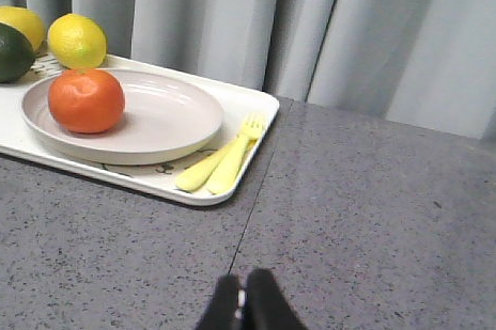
Query: Which is closer to the camera if you compare the plate seen at (172, 116) and the orange seen at (87, 100)?
Result: the orange
Query: How far apart are the orange seen at (87, 100) and the plate seen at (172, 116) in real space, point to point?
Result: 119 millimeters
Query: the orange seen at (87, 100) how wide
Result: 70 millimeters
